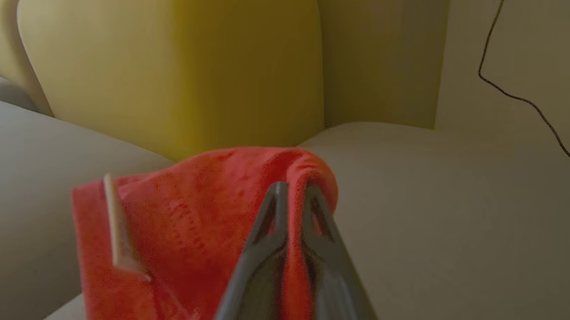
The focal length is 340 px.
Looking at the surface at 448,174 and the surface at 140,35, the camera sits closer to the surface at 448,174.
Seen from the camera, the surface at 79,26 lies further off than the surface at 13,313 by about 379 millimeters.
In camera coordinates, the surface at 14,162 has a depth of 655 millimeters.
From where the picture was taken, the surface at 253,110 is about 622 millimeters away.
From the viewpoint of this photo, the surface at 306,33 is 643 millimeters away.
